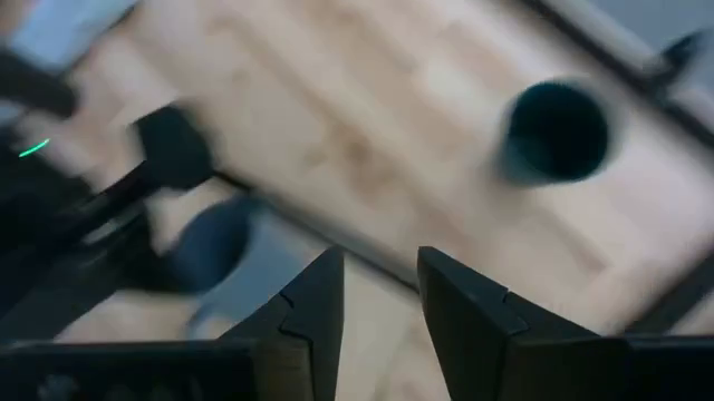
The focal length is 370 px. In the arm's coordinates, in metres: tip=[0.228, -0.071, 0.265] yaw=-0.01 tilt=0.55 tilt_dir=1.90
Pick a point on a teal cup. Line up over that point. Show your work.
Teal cup: at (557, 131)
Where the gripper would land: (420, 256)
Gap right in the image ≈ 0.136 m
Gap up in the image ≈ 0.121 m
Image right, in the arm's axes = (cos(yaw), sin(yaw)) = (cos(-0.01), sin(-0.01)) = (1.000, -0.010)
Image up, in the arm's axes = (-sin(yaw), cos(yaw)) = (0.010, 1.000)
Move = gap right * image right + gap up * image up = 0.136 * (1.000, -0.010) + 0.121 * (0.010, 1.000) = (0.137, 0.120) m
Goal = tip + move = (0.228, -0.071) + (0.137, 0.120) = (0.365, 0.049) m
Length of the move = sqrt(0.137^2 + 0.120^2) = 0.182 m
Already lined up (within 0.02 m)? 0.182 >= 0.02, so no
